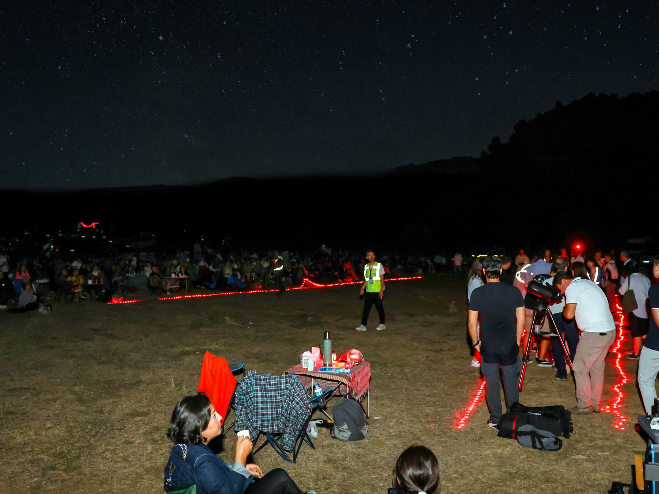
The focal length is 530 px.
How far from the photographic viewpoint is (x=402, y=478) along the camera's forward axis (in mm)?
2618

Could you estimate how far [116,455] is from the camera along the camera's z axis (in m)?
5.49

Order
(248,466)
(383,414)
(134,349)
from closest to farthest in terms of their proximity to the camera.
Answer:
1. (248,466)
2. (383,414)
3. (134,349)

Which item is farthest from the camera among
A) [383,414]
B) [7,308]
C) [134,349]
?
[7,308]

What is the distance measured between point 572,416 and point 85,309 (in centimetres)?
1335

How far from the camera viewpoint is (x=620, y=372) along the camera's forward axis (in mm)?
7968

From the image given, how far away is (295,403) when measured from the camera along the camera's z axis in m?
5.06

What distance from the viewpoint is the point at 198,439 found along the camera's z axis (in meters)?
3.23

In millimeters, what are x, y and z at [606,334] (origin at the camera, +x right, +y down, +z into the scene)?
(3070, 971, 5669)

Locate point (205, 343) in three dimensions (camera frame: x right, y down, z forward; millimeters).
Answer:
(-2440, 1906, 10688)

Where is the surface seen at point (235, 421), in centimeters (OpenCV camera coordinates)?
(-87, 164, 506)

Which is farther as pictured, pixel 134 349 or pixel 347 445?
pixel 134 349

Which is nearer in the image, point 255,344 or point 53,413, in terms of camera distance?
point 53,413

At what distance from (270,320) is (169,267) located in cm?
885

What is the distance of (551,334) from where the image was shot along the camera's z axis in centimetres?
749

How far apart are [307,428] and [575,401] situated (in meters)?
3.50

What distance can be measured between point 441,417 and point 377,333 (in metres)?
5.07

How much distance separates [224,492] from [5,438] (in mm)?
4141

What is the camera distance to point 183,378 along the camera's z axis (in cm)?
828

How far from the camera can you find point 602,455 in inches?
196

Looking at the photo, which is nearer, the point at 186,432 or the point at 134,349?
the point at 186,432

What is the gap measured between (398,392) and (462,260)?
68.4 feet

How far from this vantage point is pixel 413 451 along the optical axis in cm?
265
